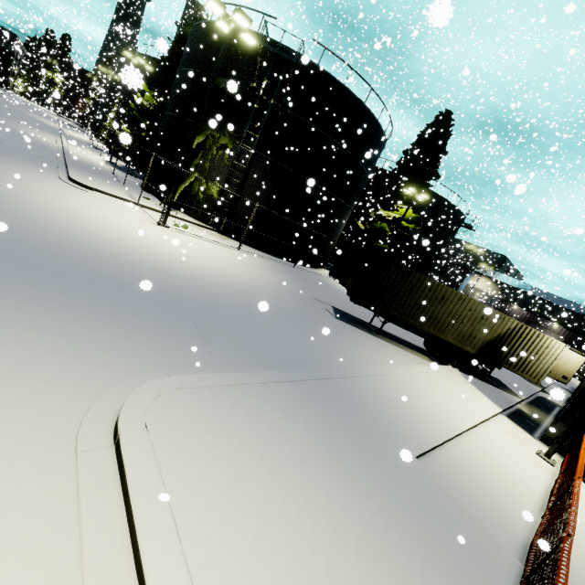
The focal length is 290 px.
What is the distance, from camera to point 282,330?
10039 millimetres

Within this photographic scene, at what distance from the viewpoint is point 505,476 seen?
24.5 ft

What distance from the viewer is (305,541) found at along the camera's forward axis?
11.6 ft

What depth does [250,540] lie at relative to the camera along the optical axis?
3273 mm

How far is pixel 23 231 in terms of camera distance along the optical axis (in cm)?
816

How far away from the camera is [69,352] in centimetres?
495

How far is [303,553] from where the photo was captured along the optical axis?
11.2ft

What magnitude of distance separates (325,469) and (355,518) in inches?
30.4

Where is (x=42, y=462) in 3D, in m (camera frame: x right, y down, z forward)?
(-2.82, 1.92, 3.30)

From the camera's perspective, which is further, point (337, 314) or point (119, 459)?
point (337, 314)

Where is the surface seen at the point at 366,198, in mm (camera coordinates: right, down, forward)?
(8158, -10260, 32031)

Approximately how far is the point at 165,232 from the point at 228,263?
3.45 meters

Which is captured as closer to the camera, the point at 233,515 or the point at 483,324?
the point at 233,515

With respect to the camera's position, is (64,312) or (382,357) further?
(382,357)

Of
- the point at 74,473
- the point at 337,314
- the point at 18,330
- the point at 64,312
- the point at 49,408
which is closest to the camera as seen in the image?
the point at 74,473

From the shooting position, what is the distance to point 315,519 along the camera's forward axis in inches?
152

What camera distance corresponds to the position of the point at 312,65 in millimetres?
18266

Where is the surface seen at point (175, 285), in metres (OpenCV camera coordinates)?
(-3.76, -0.22, 9.45)

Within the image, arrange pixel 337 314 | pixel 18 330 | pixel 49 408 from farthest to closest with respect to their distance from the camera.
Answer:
pixel 337 314 > pixel 18 330 > pixel 49 408

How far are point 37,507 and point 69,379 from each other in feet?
6.27

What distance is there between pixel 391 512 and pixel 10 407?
5.53 meters

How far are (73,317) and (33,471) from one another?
3.35m

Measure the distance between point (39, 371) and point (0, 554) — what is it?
7.99 feet
